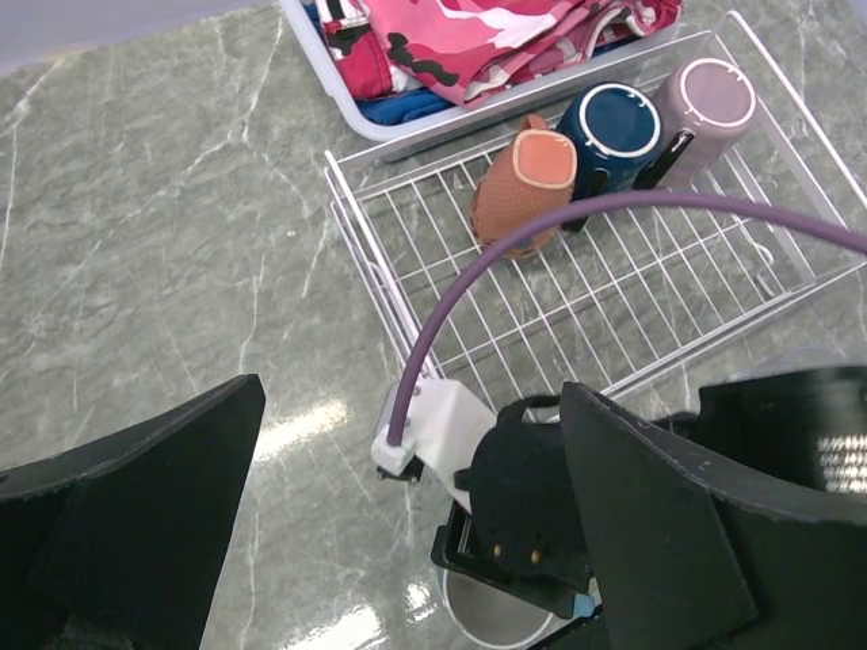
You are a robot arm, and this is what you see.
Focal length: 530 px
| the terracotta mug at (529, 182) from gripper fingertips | 286 mm. |
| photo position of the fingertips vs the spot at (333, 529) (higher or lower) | Higher. |
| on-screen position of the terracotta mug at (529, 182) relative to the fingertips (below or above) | Above. |
